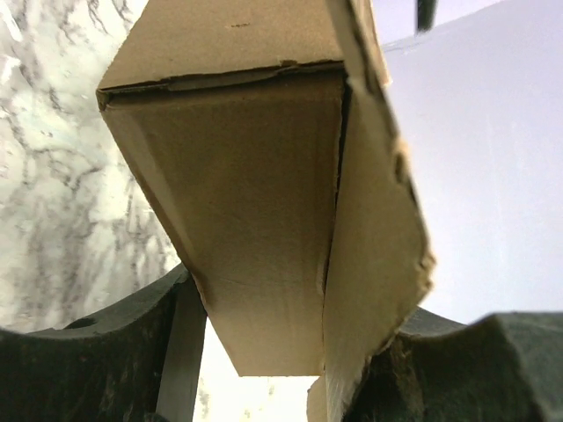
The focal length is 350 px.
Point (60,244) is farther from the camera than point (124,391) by 15.7 cm.
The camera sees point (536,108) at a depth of 58.3 cm.
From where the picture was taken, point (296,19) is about 7.8 cm away.
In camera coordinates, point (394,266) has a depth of 5.7 cm.
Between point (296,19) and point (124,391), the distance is 8.6 cm.
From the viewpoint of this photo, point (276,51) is 6.8 cm away.
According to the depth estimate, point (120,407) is 6.8 cm from the camera.
